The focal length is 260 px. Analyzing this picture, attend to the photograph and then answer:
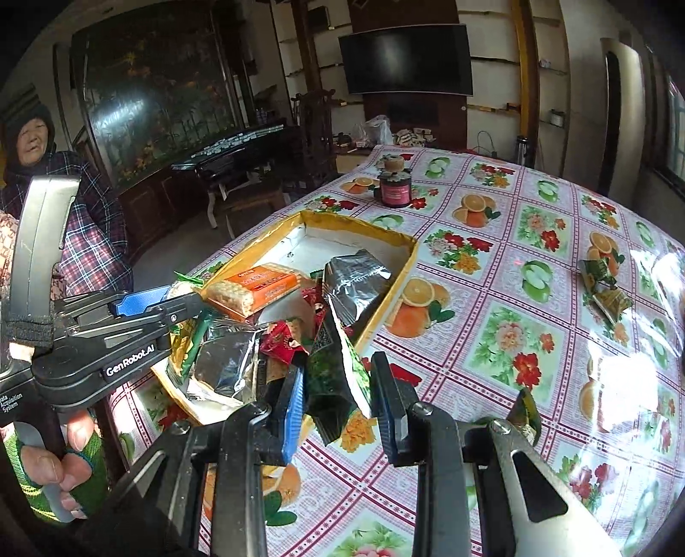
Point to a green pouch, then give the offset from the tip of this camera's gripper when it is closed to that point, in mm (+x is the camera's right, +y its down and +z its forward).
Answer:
[334, 377], offset (-3, -3, -32)

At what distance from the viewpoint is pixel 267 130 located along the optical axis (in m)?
1.63

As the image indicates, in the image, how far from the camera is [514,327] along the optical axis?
0.750ft

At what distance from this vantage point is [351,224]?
0.35 metres

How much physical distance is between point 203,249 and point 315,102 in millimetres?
1392

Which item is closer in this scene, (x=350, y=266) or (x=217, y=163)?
(x=350, y=266)

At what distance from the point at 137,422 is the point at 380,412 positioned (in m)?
0.27

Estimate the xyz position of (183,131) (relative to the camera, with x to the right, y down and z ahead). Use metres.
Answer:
(-1.720, -1.750, 2.161)

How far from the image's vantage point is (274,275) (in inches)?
11.57

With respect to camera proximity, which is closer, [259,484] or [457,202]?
[259,484]

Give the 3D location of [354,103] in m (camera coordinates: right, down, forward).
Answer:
(0.155, -1.925, 2.228)

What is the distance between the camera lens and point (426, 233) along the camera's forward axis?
0.37 m

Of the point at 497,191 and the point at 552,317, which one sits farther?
the point at 497,191

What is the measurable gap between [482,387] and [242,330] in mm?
220

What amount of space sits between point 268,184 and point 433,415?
1632mm

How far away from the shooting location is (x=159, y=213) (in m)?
2.21

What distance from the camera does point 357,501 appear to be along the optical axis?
5.67 inches

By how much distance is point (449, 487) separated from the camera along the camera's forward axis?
44mm
